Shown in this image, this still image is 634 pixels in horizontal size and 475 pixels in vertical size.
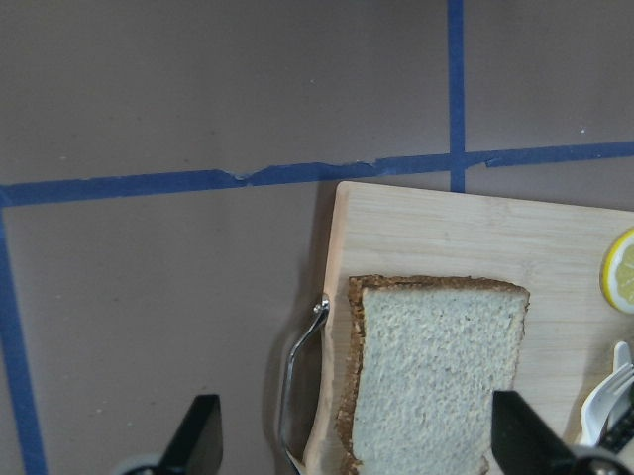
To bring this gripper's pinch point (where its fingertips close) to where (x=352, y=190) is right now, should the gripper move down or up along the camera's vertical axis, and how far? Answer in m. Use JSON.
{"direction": "up", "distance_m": 0.082}

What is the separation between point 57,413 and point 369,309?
0.162 metres

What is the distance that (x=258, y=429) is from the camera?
0.258 metres

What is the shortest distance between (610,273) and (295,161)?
0.690 ft

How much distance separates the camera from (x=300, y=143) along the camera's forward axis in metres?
0.237

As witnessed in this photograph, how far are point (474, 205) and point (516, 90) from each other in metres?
0.074

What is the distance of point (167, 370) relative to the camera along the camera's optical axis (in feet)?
0.781

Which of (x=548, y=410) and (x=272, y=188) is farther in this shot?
(x=548, y=410)

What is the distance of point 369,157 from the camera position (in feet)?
0.817

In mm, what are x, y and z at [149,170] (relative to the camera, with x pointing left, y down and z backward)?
(81, -32, -219)

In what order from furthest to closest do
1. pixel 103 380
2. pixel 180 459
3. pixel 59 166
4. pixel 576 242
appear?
pixel 576 242 > pixel 103 380 > pixel 59 166 > pixel 180 459

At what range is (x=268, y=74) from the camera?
227 millimetres

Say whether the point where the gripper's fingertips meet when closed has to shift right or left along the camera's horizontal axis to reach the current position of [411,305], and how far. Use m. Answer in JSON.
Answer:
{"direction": "right", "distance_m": 0.036}

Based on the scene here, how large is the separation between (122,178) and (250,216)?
0.063m

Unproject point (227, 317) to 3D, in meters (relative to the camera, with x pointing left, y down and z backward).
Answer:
(0.048, 0.042, -0.242)

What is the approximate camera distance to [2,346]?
0.214 meters

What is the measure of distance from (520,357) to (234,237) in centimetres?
18.9

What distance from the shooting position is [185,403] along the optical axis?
0.800ft

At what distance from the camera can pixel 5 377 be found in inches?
8.51

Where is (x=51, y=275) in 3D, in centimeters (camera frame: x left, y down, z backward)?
(12.5, 1.8, -21.4)

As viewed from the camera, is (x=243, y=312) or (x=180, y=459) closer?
(x=180, y=459)

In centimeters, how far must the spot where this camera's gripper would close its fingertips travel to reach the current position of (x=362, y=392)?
8.3

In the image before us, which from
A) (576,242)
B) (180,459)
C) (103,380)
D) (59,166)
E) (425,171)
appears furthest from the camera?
(576,242)

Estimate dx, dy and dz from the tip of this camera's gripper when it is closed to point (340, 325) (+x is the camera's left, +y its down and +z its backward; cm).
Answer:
(0.1, -1.1, -8.4)

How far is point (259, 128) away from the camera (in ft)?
0.753

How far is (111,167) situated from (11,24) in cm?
7.0

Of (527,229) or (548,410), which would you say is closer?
(527,229)
